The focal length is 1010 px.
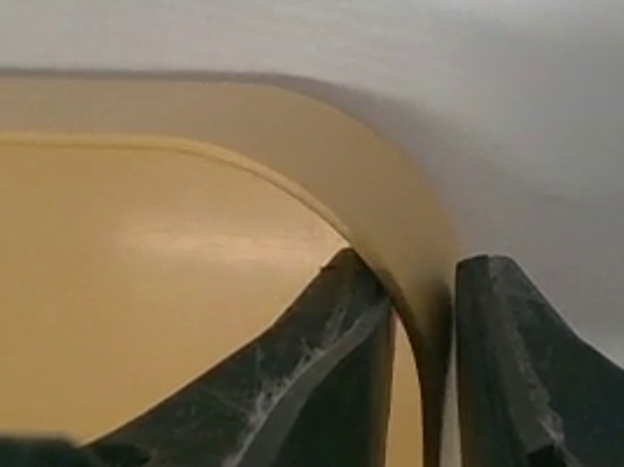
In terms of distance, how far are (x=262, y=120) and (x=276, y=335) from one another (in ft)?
0.18

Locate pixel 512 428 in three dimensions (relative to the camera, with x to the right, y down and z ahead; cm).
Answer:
(1.6, 1.6, 8.2)

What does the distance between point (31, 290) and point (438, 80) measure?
8.5 cm

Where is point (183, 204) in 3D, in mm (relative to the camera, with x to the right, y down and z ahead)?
(-22, -5, 179)

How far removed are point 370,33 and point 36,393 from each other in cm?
9.6

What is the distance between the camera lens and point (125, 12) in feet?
0.57

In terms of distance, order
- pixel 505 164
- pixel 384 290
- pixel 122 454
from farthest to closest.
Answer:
pixel 505 164, pixel 384 290, pixel 122 454

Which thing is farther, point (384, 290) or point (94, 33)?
point (94, 33)

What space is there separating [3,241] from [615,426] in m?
0.14

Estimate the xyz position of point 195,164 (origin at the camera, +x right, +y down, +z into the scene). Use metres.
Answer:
(-0.019, -0.012, 0.175)

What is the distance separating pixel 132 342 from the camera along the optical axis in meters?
0.19

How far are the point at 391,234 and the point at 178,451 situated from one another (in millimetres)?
69

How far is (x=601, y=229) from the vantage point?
0.16 metres

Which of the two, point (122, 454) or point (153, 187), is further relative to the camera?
point (153, 187)

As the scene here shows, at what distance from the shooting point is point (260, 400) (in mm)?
89

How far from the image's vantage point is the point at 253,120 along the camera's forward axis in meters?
0.15

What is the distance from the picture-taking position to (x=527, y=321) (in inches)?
4.26

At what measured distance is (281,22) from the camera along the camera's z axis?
0.17 metres

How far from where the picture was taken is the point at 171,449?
0.08 metres

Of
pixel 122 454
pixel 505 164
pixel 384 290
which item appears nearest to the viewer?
pixel 122 454

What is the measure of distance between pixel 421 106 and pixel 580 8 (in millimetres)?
31

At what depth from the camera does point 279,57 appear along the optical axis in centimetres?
16.9
